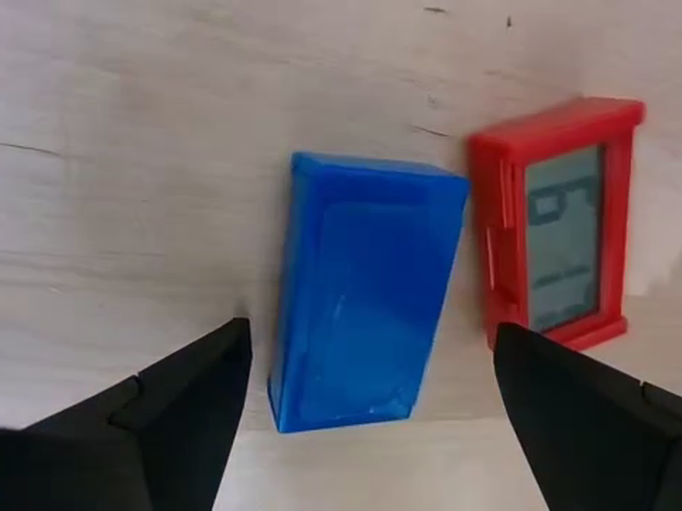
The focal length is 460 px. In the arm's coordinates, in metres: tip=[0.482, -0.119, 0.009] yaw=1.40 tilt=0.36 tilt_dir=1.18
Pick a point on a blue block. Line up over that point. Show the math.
Blue block: pixel (358, 290)
Where the gripper would land: (370, 340)
Error right in the image: about -0.006 m
Error up in the image: about 0.018 m
Image right, in the arm's axes = (cos(yaw), sin(yaw)) = (cos(1.40), sin(1.40)) = (0.170, 0.985)
Image up, in the arm's axes = (-sin(yaw), cos(yaw)) = (-0.985, 0.170)
Move = error right * image right + error up * image up = -0.006 * (0.170, 0.985) + 0.018 * (-0.985, 0.170) = (-0.019, -0.003) m
Target = tip + move = (0.482, -0.119) + (-0.019, -0.003) = (0.463, -0.122) m
Length of the move = sqrt((-0.019)^2 + (-0.003)^2) = 0.019 m
Lined up before the move (within 0.02 m)? 0.019 < 0.02, so yes
